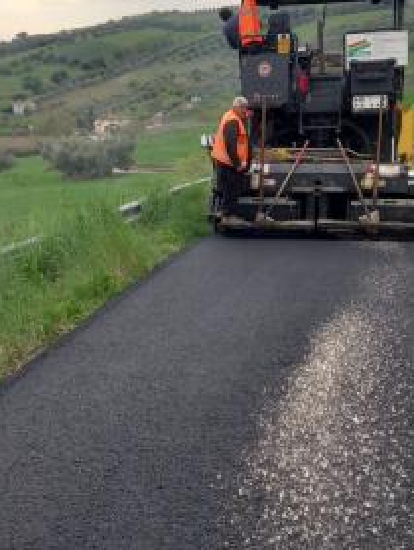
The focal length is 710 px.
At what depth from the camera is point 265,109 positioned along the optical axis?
10.3 metres

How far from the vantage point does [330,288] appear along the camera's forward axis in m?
6.94

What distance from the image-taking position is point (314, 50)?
11.1 m

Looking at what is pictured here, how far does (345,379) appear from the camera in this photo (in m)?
4.32

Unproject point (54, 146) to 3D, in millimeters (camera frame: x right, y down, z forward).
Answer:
(-8686, -7233, 40860)

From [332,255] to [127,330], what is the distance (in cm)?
394

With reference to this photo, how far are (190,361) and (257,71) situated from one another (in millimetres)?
6649

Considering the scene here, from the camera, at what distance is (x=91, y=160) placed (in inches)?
1476

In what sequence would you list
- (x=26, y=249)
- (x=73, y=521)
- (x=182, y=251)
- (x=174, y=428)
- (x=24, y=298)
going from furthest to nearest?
(x=182, y=251), (x=26, y=249), (x=24, y=298), (x=174, y=428), (x=73, y=521)

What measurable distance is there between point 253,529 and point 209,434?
0.93m

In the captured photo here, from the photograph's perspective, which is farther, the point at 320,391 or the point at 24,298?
the point at 24,298

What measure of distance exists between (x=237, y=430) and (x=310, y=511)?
878 mm

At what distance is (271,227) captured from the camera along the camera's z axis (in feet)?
32.8

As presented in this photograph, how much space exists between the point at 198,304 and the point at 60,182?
112ft

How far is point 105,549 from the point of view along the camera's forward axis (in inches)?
100

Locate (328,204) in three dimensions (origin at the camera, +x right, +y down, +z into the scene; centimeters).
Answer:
(176, -102, 1039)

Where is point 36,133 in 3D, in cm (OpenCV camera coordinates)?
(-1739, -1438, 7338)

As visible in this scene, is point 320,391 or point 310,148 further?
point 310,148

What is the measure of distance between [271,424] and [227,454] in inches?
16.7

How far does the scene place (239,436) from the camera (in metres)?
3.54

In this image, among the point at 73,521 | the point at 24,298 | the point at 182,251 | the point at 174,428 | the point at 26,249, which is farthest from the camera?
the point at 182,251

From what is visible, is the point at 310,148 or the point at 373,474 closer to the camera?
the point at 373,474

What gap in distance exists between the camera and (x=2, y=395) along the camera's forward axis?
4.20 metres
